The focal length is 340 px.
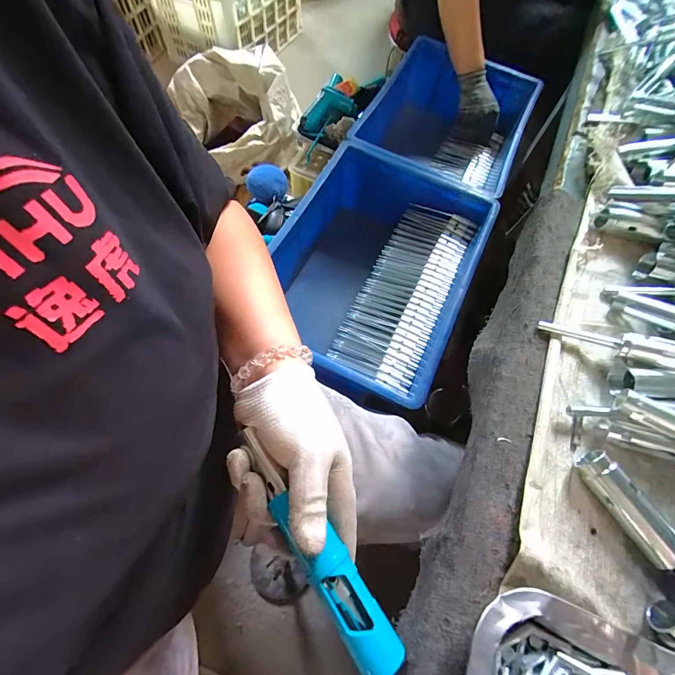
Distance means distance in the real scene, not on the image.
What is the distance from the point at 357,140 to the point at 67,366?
0.603 m

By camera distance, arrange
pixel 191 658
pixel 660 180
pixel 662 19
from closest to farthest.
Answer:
pixel 660 180 < pixel 191 658 < pixel 662 19

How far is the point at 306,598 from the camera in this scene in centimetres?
67.3

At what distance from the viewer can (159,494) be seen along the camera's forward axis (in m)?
0.184

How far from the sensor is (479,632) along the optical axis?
0.184 metres

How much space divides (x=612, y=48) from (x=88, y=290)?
2.408 feet

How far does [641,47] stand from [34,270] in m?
0.713

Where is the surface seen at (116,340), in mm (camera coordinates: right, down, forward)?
(-102, 2, 159)

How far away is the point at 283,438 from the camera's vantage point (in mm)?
226

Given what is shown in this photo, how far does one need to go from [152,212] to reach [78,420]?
0.117 metres

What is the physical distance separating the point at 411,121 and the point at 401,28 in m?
0.231

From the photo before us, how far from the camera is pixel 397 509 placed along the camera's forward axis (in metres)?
0.345

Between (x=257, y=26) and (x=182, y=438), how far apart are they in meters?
1.449

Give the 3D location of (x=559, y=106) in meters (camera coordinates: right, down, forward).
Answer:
(0.407, -0.424, 0.630)

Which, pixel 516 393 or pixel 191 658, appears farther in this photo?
pixel 191 658

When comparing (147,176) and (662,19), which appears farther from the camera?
(662,19)

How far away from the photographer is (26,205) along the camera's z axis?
12.9cm

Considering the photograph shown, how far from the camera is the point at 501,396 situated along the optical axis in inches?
10.39

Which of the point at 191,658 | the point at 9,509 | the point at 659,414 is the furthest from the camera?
the point at 191,658

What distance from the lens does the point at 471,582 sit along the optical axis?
0.690 feet

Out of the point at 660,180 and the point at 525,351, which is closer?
the point at 525,351

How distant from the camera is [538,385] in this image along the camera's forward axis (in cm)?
26.9

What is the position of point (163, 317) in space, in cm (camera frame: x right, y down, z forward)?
(-9.5, -1.1, 18.6)
